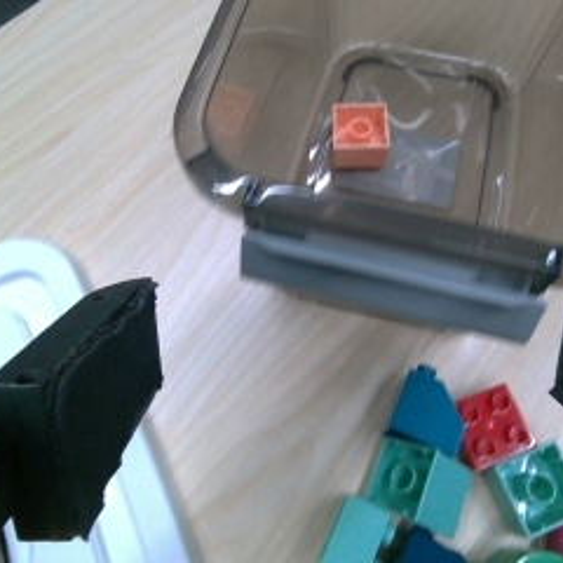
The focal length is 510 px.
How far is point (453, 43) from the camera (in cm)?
34.9
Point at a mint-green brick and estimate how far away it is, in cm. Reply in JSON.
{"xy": [418, 484], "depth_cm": 22.5}
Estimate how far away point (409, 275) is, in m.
0.15
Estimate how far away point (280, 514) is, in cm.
24.1
